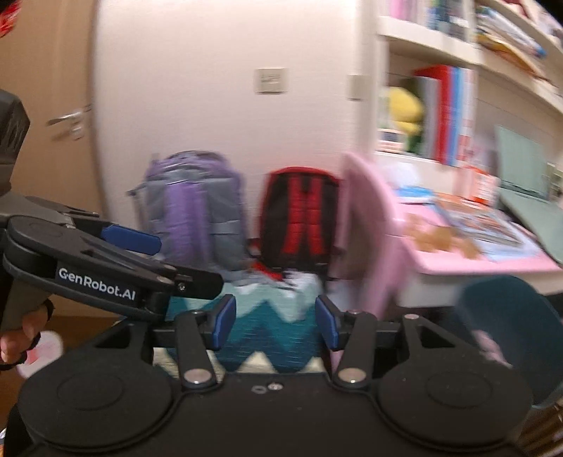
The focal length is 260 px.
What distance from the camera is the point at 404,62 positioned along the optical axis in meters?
0.618

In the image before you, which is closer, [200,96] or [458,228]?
[458,228]

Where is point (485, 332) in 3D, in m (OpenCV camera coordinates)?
(0.387, 0.174, 0.352)

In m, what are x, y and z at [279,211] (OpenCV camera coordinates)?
(0.005, -0.089, 0.851)

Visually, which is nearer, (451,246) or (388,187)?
(451,246)

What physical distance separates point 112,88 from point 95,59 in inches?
7.17

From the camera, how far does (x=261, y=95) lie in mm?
758

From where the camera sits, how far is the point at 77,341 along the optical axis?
971 mm

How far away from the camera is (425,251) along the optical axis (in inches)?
14.74

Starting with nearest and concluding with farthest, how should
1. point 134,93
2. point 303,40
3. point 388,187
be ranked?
1. point 388,187
2. point 303,40
3. point 134,93

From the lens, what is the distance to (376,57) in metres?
0.512

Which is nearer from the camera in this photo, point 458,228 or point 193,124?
point 458,228

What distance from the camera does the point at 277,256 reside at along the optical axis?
0.875 meters

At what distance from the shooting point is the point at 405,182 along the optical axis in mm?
586

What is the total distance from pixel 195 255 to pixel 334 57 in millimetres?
779

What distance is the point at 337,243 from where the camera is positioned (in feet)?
2.886

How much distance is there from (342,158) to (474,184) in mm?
426

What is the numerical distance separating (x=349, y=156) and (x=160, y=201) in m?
0.576

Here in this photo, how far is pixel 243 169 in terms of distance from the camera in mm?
875

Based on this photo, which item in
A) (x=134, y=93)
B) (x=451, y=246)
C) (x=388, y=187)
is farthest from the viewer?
(x=134, y=93)

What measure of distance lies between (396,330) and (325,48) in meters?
0.877

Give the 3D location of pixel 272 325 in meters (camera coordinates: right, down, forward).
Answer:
(-0.014, 0.241, 0.703)

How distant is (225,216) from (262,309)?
0.975 ft
